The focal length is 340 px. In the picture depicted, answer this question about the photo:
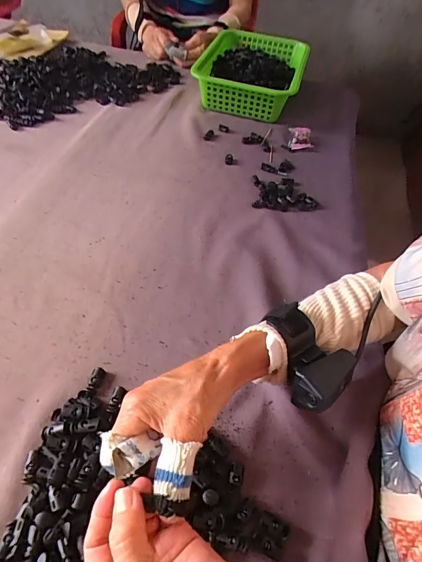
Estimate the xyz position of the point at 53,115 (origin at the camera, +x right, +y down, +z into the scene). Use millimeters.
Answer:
(-315, -332, 674)

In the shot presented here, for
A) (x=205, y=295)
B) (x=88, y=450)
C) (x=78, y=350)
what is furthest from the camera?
(x=205, y=295)

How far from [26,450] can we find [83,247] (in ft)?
0.87

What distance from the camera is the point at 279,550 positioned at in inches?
11.24

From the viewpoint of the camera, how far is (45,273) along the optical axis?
0.45 m

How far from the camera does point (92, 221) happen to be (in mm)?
512

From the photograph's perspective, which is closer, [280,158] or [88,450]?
[88,450]

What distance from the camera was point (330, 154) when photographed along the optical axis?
2.298 ft

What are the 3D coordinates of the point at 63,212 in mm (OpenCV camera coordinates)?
(-225, -105, 515)

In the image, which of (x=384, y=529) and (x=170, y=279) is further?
(x=170, y=279)

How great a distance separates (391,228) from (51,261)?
1.76 metres

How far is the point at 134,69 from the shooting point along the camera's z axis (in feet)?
2.70

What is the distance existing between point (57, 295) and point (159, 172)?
282 millimetres

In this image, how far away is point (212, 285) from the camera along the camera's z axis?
455mm

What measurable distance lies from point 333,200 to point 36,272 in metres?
0.49

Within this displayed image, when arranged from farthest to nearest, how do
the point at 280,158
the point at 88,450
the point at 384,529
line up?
the point at 280,158
the point at 88,450
the point at 384,529

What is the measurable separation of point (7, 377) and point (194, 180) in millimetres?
405

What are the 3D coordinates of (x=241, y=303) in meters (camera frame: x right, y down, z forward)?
(0.040, 0.029, 0.440)

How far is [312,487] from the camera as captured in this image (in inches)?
12.77

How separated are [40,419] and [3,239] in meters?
0.27

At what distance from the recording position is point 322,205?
1.889ft

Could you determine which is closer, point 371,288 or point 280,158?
point 371,288

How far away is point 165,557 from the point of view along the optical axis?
0.23m
